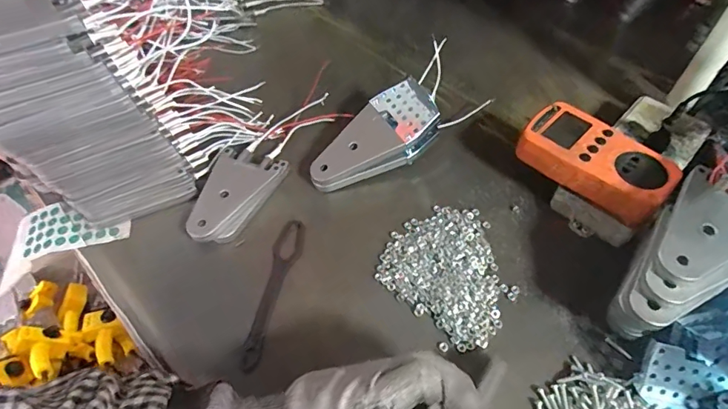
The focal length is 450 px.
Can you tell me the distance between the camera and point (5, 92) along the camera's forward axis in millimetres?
319

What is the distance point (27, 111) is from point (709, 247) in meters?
0.500

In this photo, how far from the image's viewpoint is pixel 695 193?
1.122 feet

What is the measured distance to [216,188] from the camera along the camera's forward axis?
0.445 metres

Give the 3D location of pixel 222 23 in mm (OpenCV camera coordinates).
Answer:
(-189, -241, 603)

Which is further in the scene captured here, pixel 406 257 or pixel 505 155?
pixel 505 155

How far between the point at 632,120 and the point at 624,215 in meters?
0.151

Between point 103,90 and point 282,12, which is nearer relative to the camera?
point 103,90

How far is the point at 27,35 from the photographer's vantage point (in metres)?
0.301

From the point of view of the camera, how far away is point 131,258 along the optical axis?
43.9cm

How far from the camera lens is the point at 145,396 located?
0.928ft

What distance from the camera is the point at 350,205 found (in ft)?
1.508

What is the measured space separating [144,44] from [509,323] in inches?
15.09

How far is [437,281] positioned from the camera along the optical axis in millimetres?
392

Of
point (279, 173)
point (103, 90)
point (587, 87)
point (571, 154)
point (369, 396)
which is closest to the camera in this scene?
point (369, 396)

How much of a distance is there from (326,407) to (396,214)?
22.4cm

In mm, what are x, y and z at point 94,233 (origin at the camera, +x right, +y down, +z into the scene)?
(-270, 29, 453)

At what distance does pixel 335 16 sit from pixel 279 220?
0.379 m

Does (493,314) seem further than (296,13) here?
No

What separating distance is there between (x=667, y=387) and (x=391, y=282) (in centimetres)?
21.7

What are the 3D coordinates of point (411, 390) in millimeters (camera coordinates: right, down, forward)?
(26, 104, 252)

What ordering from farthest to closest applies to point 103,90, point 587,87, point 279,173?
point 587,87
point 279,173
point 103,90

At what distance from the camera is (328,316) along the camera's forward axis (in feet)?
1.278
